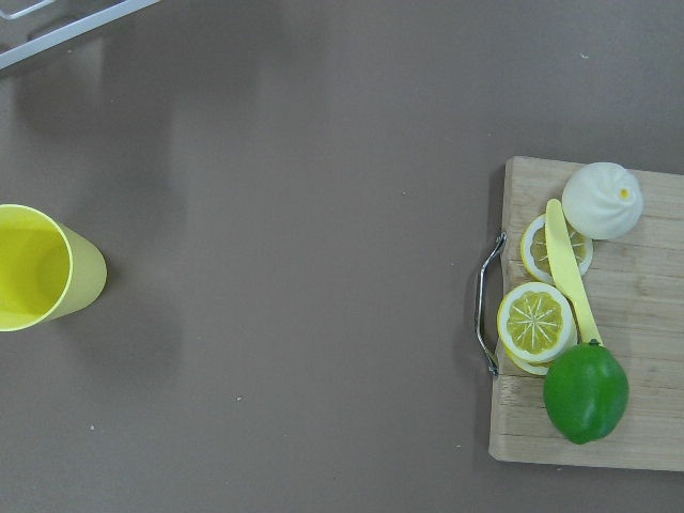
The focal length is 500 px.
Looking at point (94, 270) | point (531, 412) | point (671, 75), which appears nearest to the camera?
point (94, 270)

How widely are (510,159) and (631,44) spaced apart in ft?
0.52

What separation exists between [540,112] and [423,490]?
1.049 ft

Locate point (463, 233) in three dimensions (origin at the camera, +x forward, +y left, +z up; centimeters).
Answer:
(40.3, -9.8, 2.1)

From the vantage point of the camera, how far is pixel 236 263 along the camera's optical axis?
38.5 cm

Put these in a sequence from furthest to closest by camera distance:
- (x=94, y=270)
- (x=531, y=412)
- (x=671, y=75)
(x=671, y=75), (x=531, y=412), (x=94, y=270)

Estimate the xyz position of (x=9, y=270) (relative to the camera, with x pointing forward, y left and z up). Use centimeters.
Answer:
(33.9, 22.8, -0.8)

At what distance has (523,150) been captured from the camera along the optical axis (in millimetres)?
413

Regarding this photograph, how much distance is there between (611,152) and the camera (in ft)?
1.38

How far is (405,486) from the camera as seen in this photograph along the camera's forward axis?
0.38m

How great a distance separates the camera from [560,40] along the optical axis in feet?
1.39

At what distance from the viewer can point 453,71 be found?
414mm

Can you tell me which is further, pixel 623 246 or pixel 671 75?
pixel 671 75

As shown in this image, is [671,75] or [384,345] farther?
[671,75]

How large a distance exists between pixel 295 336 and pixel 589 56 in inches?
13.52

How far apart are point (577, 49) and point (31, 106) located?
1.469ft

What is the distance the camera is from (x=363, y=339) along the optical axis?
0.39m

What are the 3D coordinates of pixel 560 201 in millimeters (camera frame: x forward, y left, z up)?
(394, -173, 46)

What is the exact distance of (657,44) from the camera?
431mm

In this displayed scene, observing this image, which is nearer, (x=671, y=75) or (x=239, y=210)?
(x=239, y=210)

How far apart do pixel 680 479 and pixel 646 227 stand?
20.7 centimetres

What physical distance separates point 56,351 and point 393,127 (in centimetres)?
31.1

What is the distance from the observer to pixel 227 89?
0.40 meters
